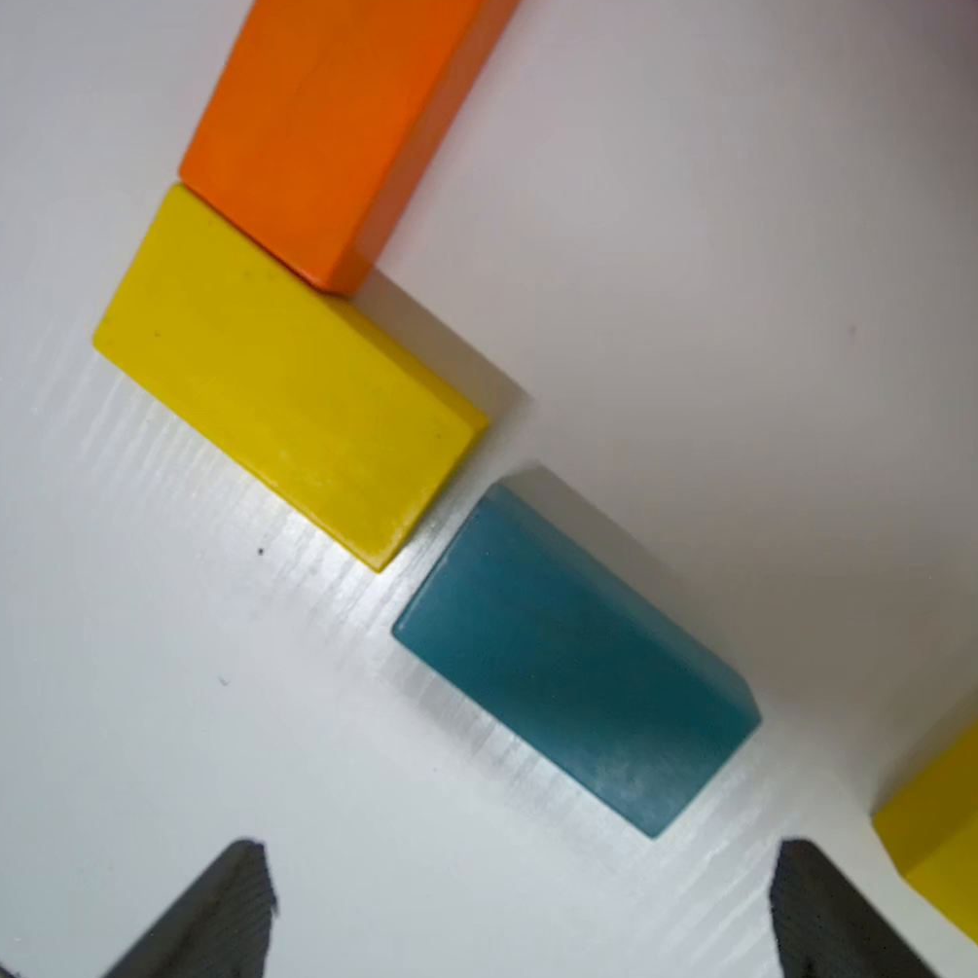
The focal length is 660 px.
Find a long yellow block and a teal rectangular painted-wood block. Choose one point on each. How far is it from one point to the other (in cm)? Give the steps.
Long yellow block: at (261, 356), depth: about 10.6 cm
Teal rectangular painted-wood block: at (520, 619), depth: about 11.0 cm
Offset across the image: about 5.8 cm
Depth offset = 11.0 - 10.6 = 0.4 cm
Total distance = sqrt(offset across the image^2 + depth offset^2) = sqrt(5.8^2 + 0.4^2) = 5.8 cm
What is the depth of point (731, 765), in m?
0.127
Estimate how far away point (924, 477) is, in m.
0.112
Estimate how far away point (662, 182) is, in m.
0.106
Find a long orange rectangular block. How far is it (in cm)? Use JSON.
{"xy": [371, 31], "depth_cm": 9.7}
